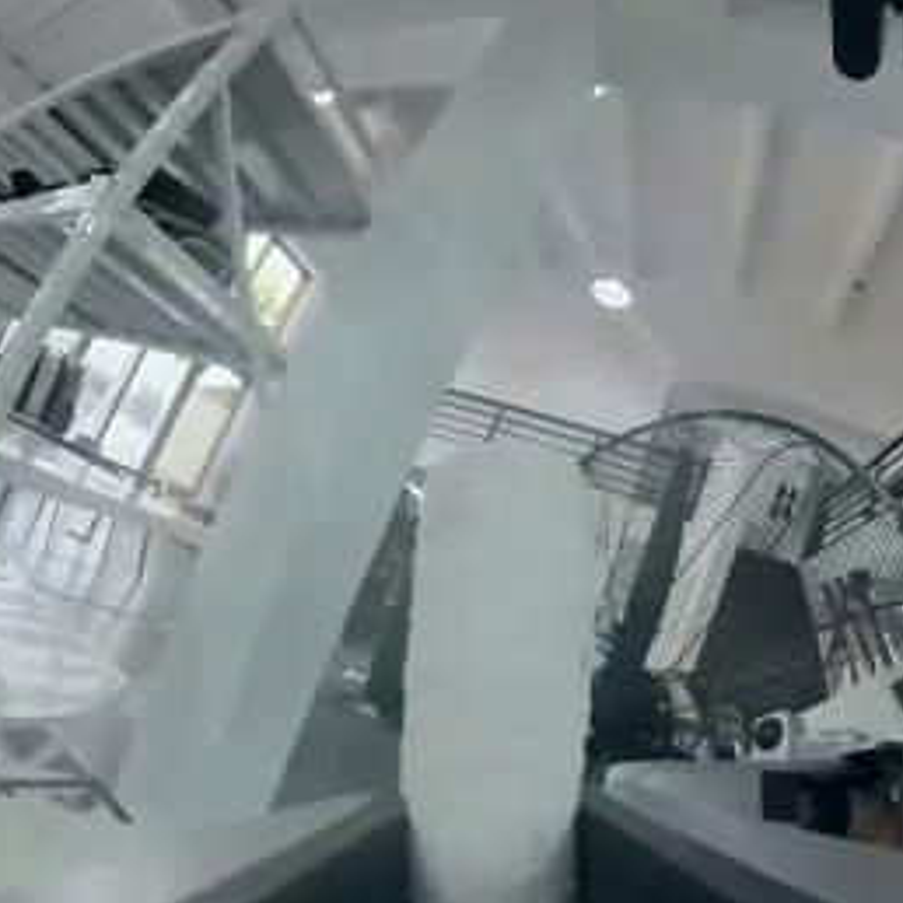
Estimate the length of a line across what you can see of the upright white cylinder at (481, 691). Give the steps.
Physical size ≈ 3.6 cm
Edges: (403, 683), (588, 702)
Size in pixels = √((588 - 403)² + (702 - 683)²) = 186 px
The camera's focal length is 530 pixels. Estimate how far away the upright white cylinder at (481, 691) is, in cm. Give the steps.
Depth = focal length · physical size / size in pixels = 530 · 3.6 / 186 = 10.3 cm
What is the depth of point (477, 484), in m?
0.103
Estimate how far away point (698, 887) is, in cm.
6.8
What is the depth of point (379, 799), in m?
0.096
